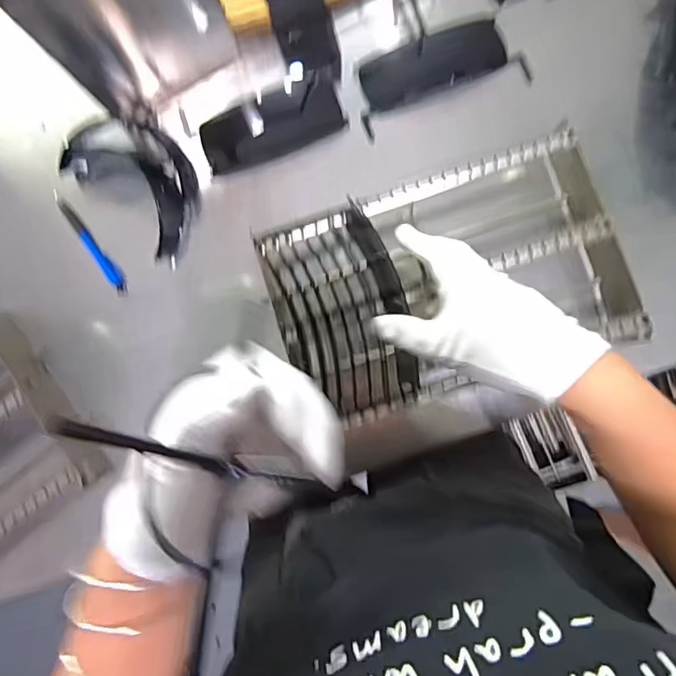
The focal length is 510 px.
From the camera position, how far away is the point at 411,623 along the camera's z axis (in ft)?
0.840

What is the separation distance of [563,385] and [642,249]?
0.426m

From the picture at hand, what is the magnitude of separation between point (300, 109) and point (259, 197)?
19.0 centimetres

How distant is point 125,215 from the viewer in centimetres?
52.8

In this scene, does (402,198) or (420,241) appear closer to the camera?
(420,241)

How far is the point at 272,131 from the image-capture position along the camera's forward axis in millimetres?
633

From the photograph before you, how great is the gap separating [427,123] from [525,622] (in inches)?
17.82

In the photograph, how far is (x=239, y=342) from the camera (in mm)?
257

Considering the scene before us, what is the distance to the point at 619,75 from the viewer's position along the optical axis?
21.73 inches

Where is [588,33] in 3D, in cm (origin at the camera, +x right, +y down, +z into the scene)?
(26.0, -31.9, 53.0)

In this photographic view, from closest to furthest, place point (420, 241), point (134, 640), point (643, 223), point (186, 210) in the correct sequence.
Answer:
point (134, 640)
point (420, 241)
point (186, 210)
point (643, 223)

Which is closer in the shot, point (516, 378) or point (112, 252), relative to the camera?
point (516, 378)

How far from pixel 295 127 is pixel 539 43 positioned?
289mm

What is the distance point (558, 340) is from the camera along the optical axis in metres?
0.350

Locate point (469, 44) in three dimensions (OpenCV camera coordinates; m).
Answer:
(0.152, -0.344, 0.583)

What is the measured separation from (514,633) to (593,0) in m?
0.592

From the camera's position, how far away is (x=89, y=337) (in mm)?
527

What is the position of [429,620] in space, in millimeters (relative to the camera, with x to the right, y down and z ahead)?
(42, 130, 254)

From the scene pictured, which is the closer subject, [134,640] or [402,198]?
[134,640]

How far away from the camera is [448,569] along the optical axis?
301mm

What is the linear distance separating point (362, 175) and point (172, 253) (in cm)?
21.4

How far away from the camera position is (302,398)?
10.37 inches

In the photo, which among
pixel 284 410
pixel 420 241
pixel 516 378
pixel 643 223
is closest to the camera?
pixel 284 410
